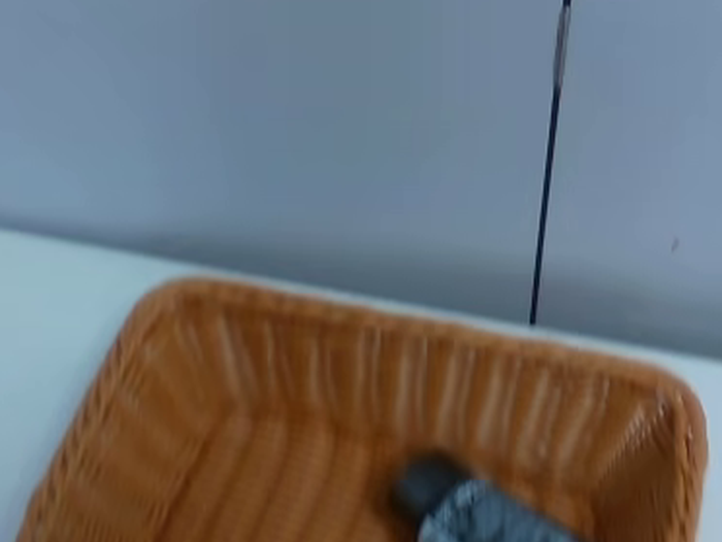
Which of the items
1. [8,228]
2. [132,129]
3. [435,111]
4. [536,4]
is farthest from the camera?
[8,228]

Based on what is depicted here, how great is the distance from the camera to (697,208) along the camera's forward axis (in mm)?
606

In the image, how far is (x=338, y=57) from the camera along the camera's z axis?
58.2 cm

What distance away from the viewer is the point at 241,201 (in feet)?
2.28

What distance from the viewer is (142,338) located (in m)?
0.60

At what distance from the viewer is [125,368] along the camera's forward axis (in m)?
0.59

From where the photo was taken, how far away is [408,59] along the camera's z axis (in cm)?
57.3

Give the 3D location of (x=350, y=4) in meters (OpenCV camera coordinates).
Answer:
(-0.005, -0.123, 0.553)

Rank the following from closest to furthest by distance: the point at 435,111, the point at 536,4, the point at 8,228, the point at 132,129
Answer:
1. the point at 536,4
2. the point at 435,111
3. the point at 132,129
4. the point at 8,228

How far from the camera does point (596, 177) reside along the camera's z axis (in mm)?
605

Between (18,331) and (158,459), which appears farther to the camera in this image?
(18,331)

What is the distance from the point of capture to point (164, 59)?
613mm

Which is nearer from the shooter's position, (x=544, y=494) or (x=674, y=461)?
(x=674, y=461)

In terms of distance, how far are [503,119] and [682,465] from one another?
0.19 meters

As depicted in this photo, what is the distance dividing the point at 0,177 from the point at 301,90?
0.753 feet

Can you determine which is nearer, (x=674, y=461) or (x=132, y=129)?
(x=674, y=461)

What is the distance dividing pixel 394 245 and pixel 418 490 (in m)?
0.18

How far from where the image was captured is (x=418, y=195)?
651mm

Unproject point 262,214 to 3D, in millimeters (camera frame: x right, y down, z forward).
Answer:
(-58, -33, 700)

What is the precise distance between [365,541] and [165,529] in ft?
0.34

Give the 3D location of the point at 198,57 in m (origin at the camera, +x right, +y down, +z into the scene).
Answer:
(-0.082, -0.108, 0.606)

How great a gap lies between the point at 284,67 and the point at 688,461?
27.5cm

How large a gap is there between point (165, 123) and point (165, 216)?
0.283 ft
